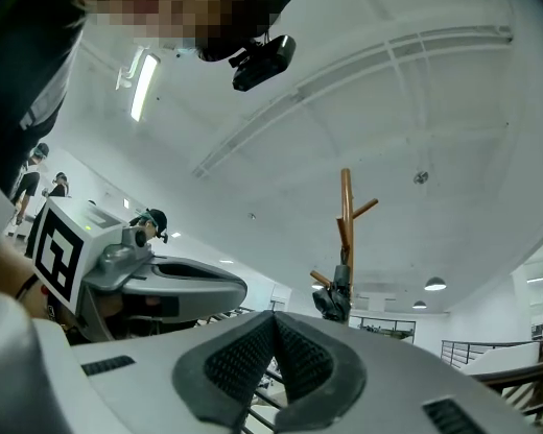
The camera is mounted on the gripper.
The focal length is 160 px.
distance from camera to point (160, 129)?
Its depth is about 255.8 centimeters.
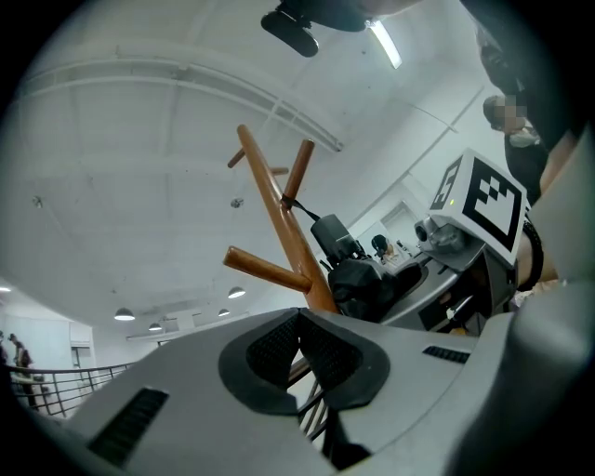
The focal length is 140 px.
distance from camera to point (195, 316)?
Its depth is about 495.7 centimeters.
